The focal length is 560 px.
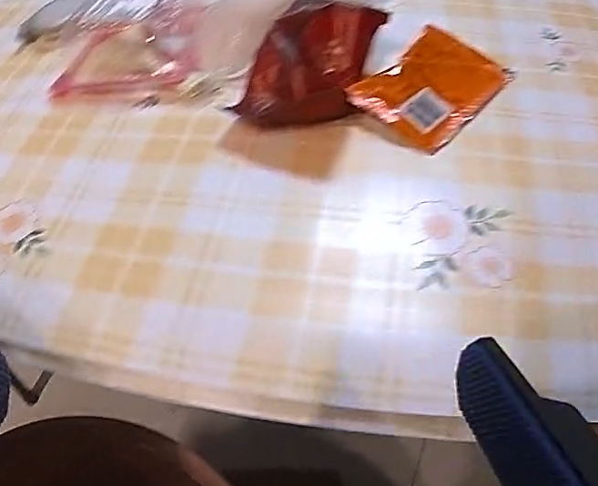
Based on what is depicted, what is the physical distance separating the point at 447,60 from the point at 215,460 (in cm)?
58.7

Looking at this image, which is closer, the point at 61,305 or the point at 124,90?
the point at 61,305

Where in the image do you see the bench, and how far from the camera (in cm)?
(326, 246), 30.9 cm

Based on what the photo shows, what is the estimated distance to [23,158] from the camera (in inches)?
14.99

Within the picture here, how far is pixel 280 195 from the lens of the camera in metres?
0.336

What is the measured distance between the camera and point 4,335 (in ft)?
0.935

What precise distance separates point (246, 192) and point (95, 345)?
12.9 centimetres

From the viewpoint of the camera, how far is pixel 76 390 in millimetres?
793

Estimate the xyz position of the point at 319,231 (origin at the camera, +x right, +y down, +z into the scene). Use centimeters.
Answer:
(1.1, -0.6, 31.6)

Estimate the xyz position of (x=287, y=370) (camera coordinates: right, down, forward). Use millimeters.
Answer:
(-5, 61, 264)

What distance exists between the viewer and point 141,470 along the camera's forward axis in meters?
0.395

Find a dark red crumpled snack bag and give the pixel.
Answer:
[312, 59]

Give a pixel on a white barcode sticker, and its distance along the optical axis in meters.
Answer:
(425, 113), 0.360 meters

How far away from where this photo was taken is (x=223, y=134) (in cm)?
37.5

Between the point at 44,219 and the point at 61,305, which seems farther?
the point at 44,219

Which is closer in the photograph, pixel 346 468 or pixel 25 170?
pixel 25 170

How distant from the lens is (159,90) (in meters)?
0.416

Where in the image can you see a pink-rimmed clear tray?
(121,64)

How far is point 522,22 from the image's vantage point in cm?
44.3

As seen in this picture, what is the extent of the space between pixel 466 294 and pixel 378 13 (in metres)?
0.216

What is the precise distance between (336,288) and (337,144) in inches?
4.35
